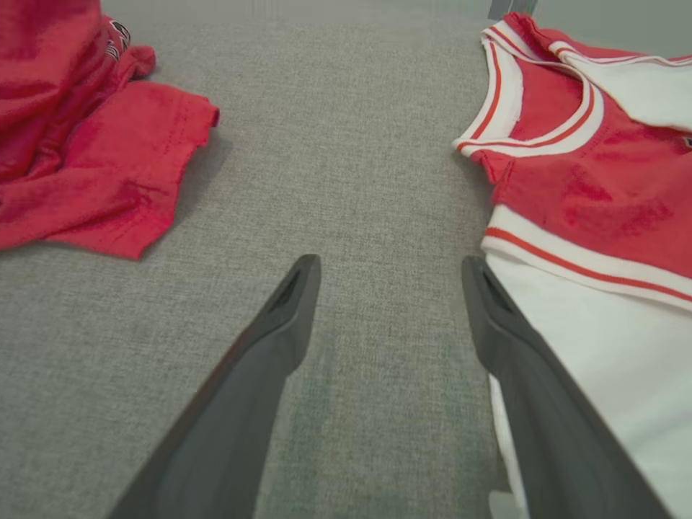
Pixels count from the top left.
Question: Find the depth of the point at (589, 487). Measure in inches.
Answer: 1.9 in

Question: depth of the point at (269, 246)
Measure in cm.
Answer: 16.0 cm

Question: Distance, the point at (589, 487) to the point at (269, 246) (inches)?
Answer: 5.4 in

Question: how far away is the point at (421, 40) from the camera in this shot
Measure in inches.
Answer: 10.1 in

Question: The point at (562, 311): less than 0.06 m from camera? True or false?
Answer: false

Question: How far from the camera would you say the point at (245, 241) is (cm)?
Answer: 16.2 cm

